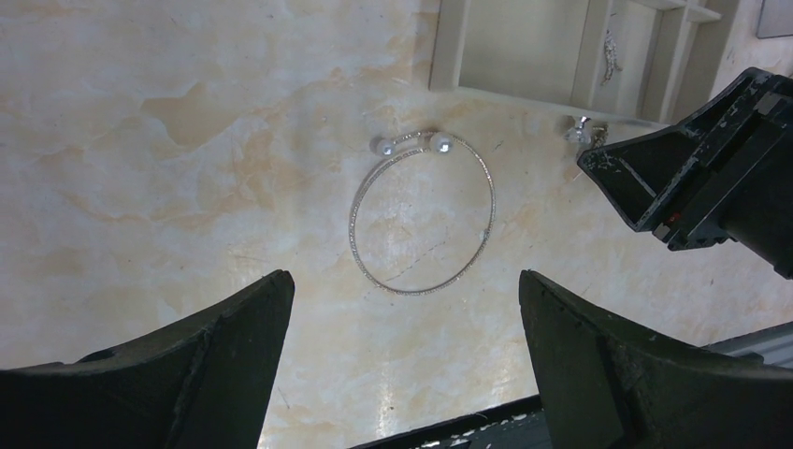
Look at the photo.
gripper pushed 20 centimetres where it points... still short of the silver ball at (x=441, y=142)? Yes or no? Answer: No
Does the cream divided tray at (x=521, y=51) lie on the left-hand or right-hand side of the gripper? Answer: right
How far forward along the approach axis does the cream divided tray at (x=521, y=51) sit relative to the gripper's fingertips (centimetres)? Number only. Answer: 17.5
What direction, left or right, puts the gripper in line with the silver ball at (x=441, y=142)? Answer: right
